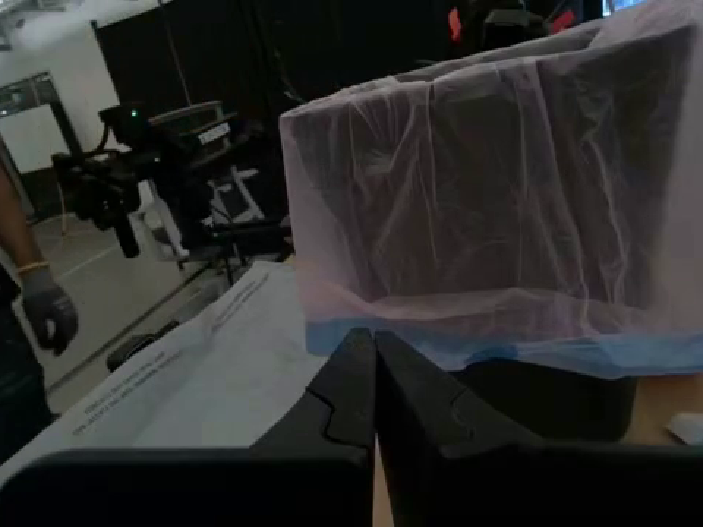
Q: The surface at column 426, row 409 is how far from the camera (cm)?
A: 7 cm
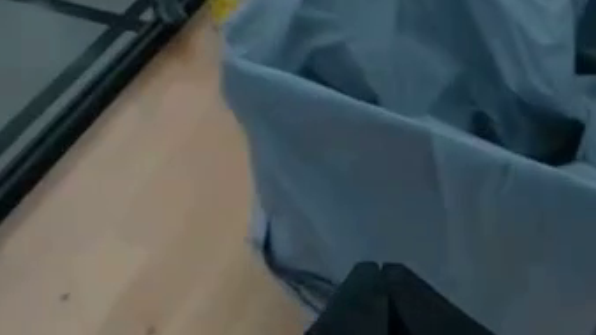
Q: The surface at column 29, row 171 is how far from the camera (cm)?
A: 49 cm
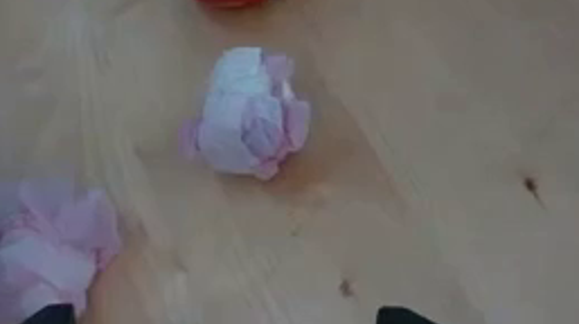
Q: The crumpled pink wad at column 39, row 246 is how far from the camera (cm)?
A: 29 cm
